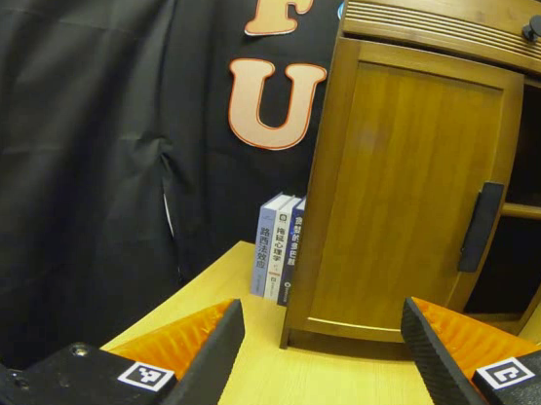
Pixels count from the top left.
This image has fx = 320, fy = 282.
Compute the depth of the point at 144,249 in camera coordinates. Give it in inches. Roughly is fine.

Close to 39 inches.

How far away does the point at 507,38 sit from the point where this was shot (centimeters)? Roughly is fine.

27 centimeters, roughly.

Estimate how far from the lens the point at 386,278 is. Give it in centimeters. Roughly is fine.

Roughly 42 centimeters.

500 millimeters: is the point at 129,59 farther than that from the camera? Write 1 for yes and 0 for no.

1

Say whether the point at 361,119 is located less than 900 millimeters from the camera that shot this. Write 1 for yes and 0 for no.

1

